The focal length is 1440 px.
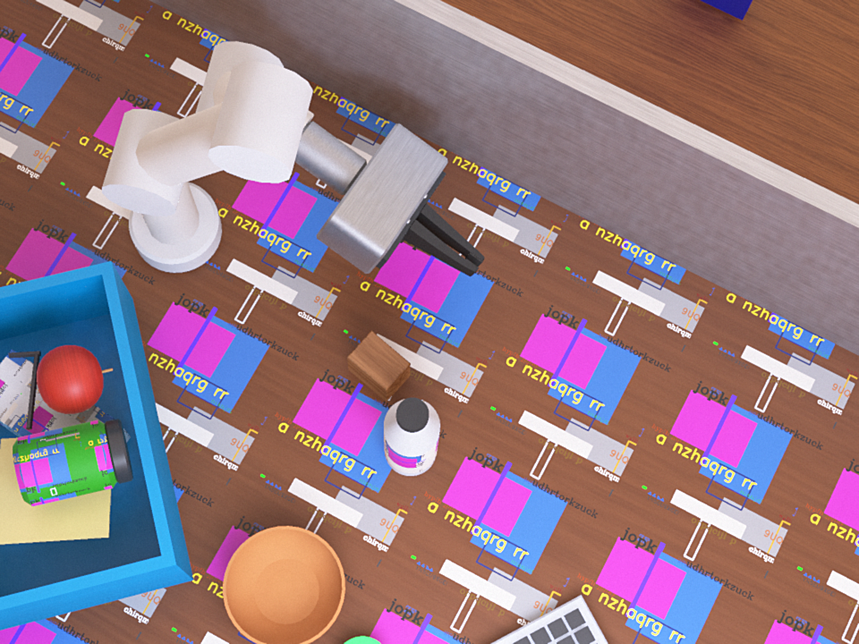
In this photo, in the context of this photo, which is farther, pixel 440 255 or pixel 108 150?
pixel 108 150

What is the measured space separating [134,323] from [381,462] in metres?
0.287

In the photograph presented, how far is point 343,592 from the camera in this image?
1379mm

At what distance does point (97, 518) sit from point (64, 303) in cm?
22.6

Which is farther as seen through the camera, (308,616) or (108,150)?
(108,150)

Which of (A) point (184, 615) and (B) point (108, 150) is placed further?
(B) point (108, 150)

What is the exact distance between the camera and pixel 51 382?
133.1cm

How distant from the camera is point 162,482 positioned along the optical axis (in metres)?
1.357

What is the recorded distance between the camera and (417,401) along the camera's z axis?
51.59 inches

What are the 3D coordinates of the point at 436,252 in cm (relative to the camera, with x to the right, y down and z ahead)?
(0.7, -6.8, 141.7)

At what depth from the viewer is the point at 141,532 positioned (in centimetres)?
142.9

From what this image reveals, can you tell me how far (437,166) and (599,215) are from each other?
0.201 m

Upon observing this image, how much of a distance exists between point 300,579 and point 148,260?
36.5 cm

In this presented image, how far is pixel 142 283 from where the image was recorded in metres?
1.507

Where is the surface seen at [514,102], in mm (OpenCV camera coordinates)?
(81, -209, 1376)

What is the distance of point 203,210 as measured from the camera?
149.5 cm

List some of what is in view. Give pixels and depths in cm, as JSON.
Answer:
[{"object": "block", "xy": [378, 366], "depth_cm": 143.4}, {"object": "bottle", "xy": [411, 436], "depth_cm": 132.6}]

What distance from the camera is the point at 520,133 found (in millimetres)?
1432
